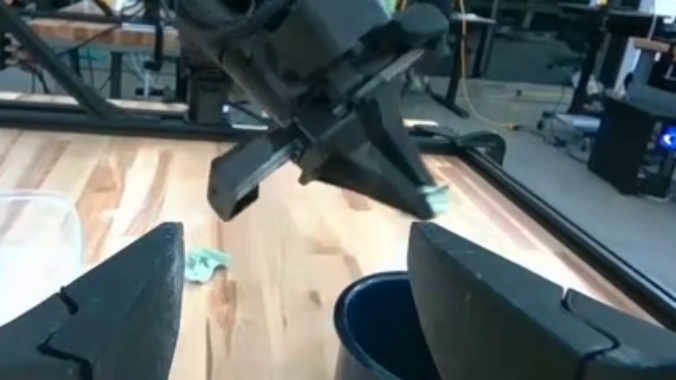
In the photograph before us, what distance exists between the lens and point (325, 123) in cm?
29.5

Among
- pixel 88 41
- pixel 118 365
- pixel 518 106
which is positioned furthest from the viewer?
pixel 518 106

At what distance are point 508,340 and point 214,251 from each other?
401 mm

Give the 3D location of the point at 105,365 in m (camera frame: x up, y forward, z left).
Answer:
(-0.020, 0.060, 0.026)

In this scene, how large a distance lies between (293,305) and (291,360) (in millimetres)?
62

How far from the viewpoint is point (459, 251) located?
96mm

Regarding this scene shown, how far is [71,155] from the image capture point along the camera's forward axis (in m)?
0.61

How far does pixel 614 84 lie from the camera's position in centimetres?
404.8

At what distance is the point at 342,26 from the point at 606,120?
3.63m

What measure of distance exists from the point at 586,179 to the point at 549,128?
66.0 centimetres

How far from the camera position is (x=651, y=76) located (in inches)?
146.68

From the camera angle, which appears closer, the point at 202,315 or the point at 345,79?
the point at 345,79

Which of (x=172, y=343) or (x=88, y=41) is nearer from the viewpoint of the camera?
(x=172, y=343)

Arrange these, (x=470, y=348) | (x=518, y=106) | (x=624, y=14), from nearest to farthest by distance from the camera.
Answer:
(x=470, y=348) → (x=624, y=14) → (x=518, y=106)

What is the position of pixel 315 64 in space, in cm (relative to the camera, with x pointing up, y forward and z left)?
(6.5, 28.2, 1.2)

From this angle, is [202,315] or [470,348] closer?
[470,348]

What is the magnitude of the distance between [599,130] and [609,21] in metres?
0.85

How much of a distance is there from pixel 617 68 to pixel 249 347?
425.9cm

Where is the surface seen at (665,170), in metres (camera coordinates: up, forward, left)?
(0.116, 3.312, -1.794)

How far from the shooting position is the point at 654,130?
321.4cm

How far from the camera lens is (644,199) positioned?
129.41 inches

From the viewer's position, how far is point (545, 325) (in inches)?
2.84

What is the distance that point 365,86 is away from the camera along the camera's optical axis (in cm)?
30.0
